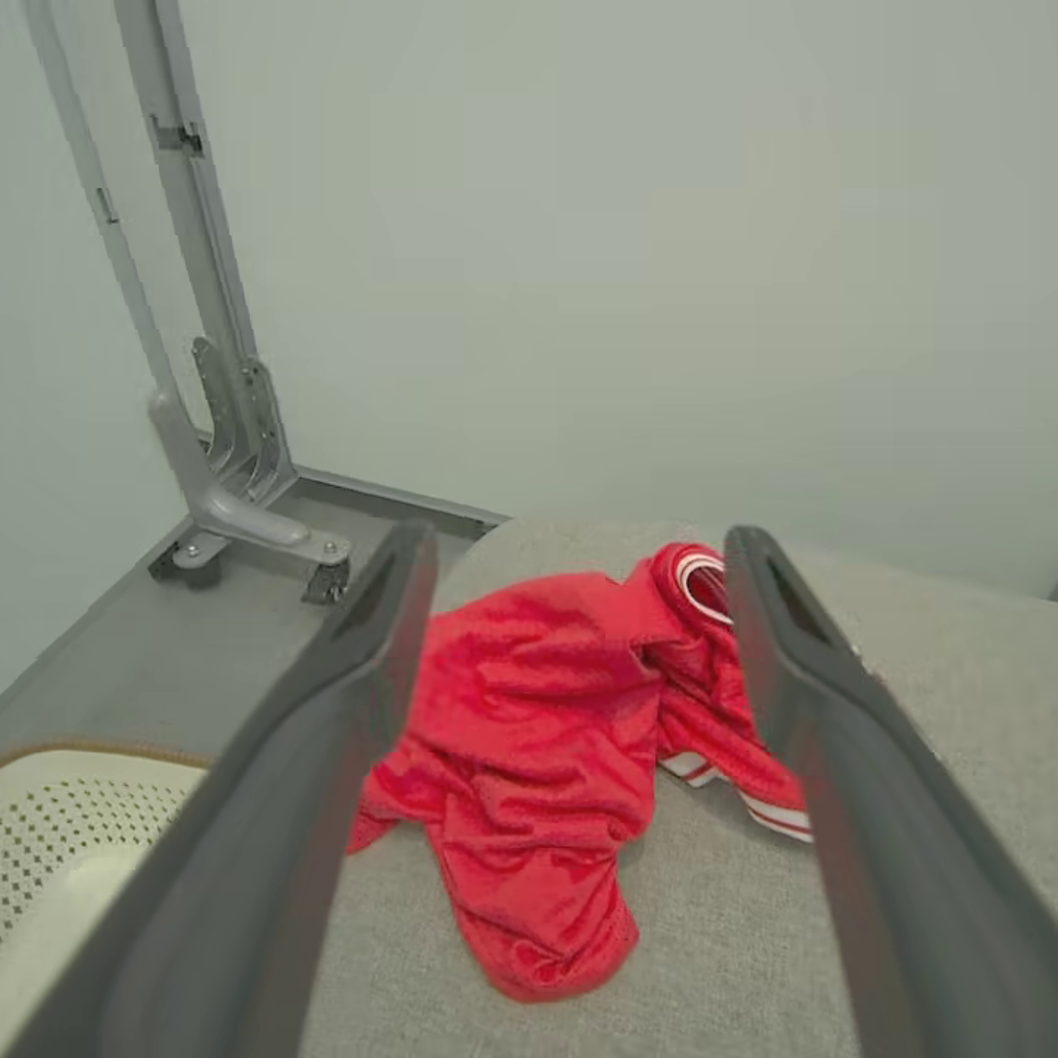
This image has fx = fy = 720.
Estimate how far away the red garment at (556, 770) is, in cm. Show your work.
Actual span ≈ 17.0 cm
Edge pixels: (495, 592), (622, 959)
Span in the image = √((622 - 495)² + (959 - 592)²) = 388 px
Depth = focal length × actual span / span in the image = 720 × 17.0 / 388 = 31.5 cm
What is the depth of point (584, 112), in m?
0.615
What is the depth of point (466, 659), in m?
0.352
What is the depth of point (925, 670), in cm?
40.8
